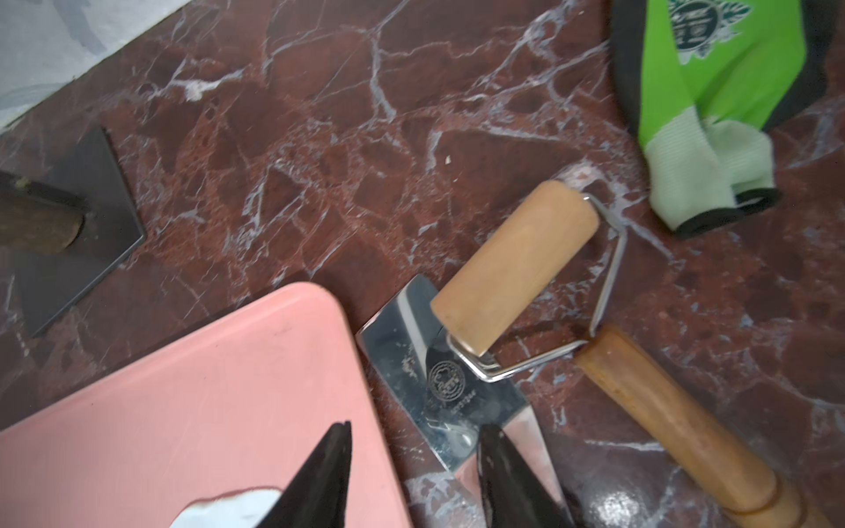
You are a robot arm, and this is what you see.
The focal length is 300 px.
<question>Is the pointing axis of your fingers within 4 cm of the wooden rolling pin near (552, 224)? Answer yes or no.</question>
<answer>no</answer>
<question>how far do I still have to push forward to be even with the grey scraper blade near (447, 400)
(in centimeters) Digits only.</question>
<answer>6.7</answer>
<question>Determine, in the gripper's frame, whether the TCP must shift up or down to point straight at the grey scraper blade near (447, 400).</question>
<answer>down</answer>
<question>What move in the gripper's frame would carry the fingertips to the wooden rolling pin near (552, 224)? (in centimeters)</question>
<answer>7.1 right, 3.8 up, 8.3 forward</answer>
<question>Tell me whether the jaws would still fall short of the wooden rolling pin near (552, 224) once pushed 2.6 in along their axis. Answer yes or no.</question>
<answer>yes</answer>
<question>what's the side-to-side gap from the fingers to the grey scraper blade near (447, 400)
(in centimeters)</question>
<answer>2.0 right</answer>
